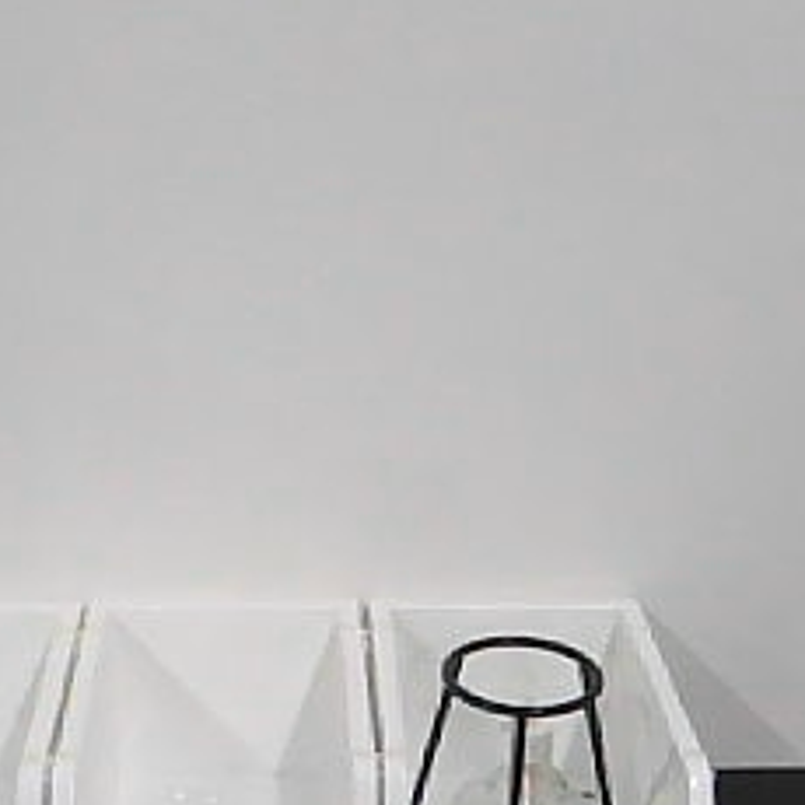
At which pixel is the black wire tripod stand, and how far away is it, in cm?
(456, 691), 98.0 cm
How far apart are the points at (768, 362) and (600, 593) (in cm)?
15.6
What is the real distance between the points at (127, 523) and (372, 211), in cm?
21.7
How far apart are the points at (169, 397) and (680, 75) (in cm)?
31.1
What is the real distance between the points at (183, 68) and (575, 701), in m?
0.405
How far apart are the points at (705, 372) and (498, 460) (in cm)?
11.9
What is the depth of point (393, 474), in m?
0.949
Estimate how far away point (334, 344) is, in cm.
92.1
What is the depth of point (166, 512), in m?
0.957
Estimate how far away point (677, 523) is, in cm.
96.0
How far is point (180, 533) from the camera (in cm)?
96.1
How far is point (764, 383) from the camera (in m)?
0.928
